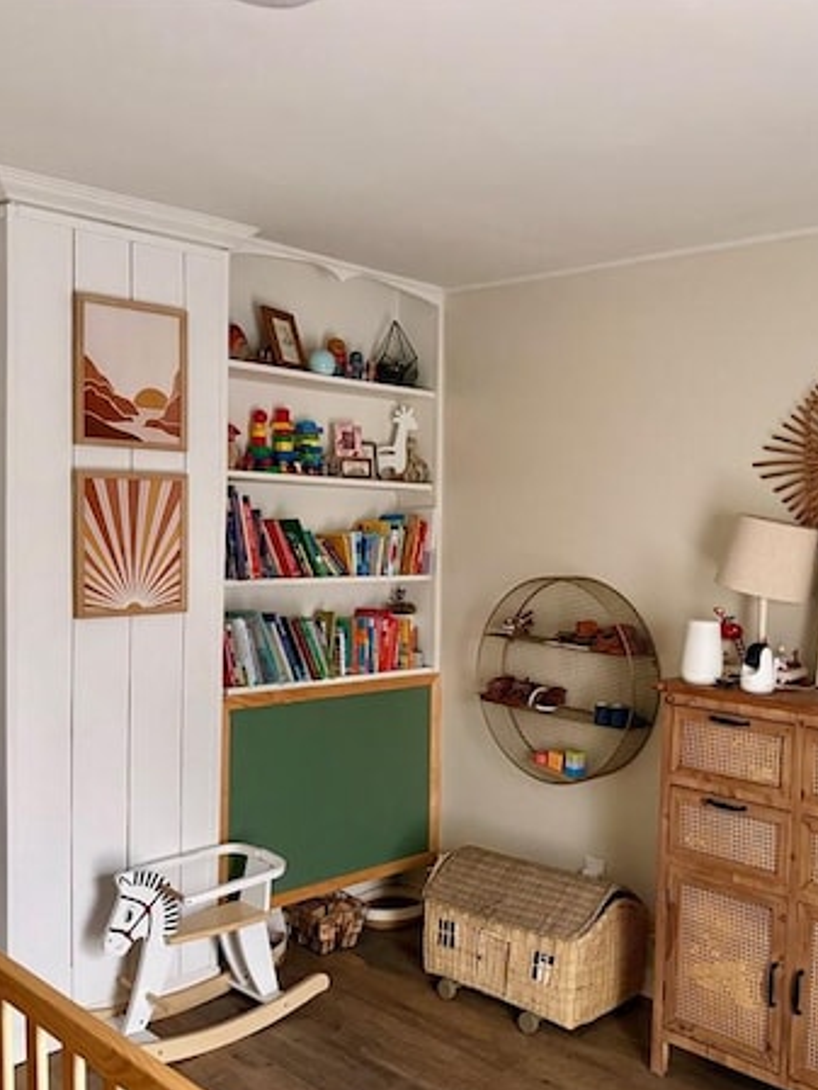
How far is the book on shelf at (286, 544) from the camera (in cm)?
366.2
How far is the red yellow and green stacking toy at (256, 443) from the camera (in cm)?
366.8
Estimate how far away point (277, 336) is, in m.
3.699
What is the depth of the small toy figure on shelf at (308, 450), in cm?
375.7
